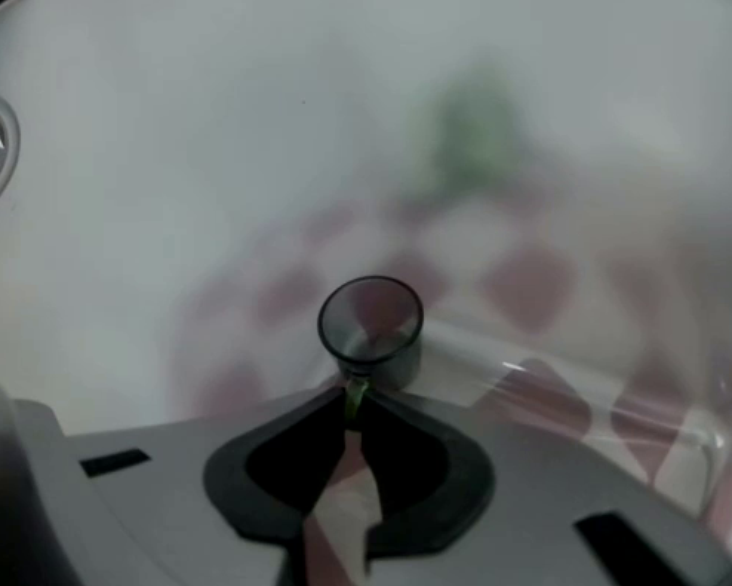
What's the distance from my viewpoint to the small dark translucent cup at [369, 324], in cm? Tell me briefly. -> About 13.8 cm from the camera.
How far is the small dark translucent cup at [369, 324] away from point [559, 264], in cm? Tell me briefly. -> About 14.8 cm apart.
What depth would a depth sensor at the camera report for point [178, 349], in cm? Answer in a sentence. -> It's about 17.4 cm away.
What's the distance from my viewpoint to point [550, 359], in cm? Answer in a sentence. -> I'd say 11.5 cm.
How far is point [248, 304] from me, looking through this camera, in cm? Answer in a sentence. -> It's about 18.0 cm away.
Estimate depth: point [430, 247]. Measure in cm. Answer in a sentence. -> Its depth is about 16.8 cm.
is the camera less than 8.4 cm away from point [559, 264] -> No
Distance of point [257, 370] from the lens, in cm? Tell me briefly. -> Looks like 16.0 cm.
